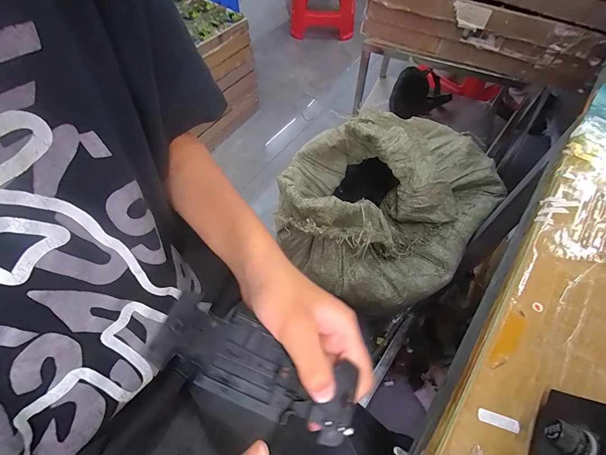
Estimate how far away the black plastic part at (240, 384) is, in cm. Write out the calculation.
Edge pixels: (150, 344), (351, 434)
Physical span ≈ 13.6 cm
Span in the image = √((351 − 150)² + (434 − 344)²) = 220 px
Focal length ≈ 310 px
Distance from the camera = focal length × physical span / span in the image = 310 × 13.6 / 220 = 19.2 cm
